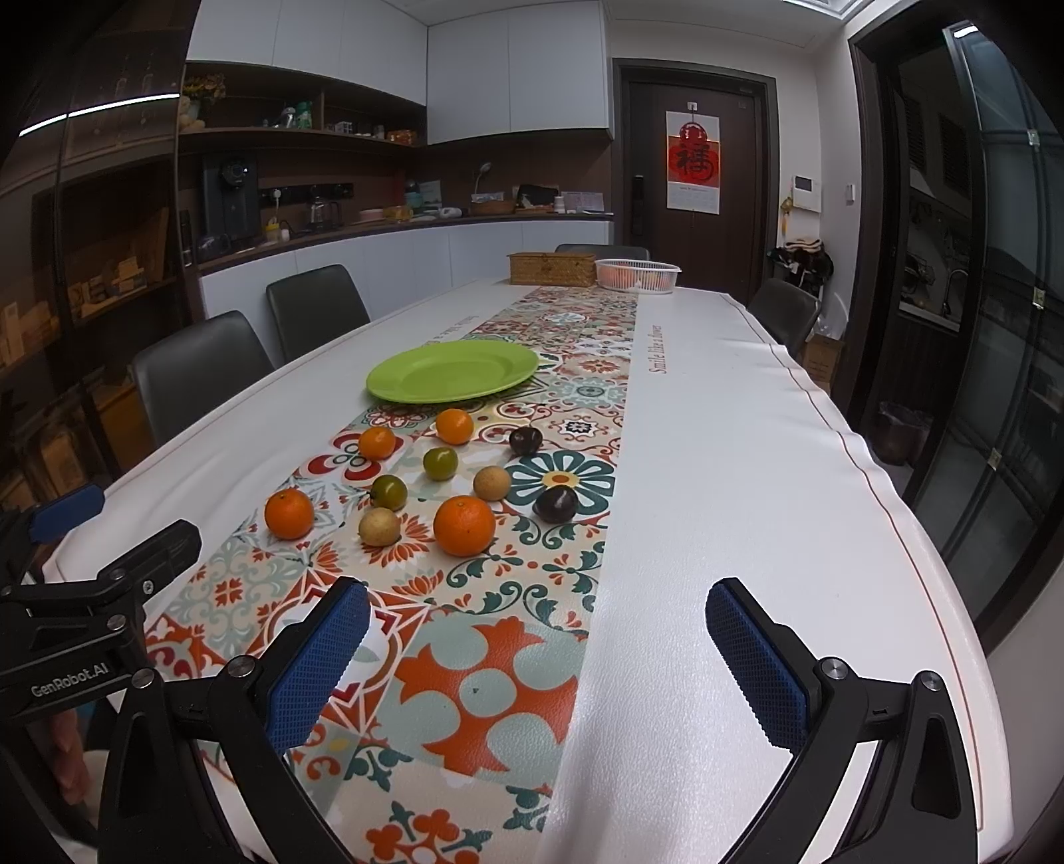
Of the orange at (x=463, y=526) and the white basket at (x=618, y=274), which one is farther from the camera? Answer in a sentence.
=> When the white basket at (x=618, y=274) and the orange at (x=463, y=526) are compared by camera distance, the farther is the white basket.
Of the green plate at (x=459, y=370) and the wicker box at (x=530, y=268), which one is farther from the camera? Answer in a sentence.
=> When the wicker box at (x=530, y=268) and the green plate at (x=459, y=370) are compared by camera distance, the farther is the wicker box.
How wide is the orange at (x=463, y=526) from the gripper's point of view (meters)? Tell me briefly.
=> In reality, the orange at (x=463, y=526) is 0.039 m wide.
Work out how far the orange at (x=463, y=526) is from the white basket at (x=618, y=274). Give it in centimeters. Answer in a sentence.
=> distance from the orange at (x=463, y=526) to the white basket at (x=618, y=274) is roughly 103.0 cm
